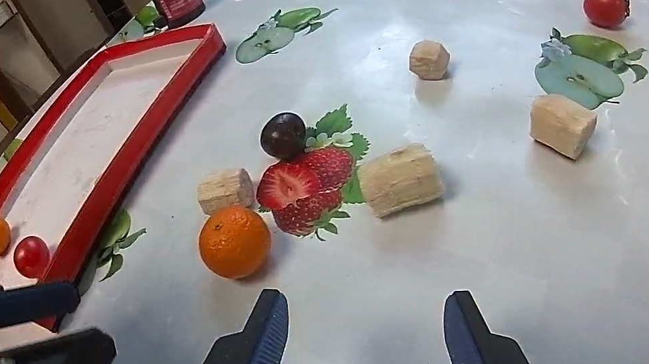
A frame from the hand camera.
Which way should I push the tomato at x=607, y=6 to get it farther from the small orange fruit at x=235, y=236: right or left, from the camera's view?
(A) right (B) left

A

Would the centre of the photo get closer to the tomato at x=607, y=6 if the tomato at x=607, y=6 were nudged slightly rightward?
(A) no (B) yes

A

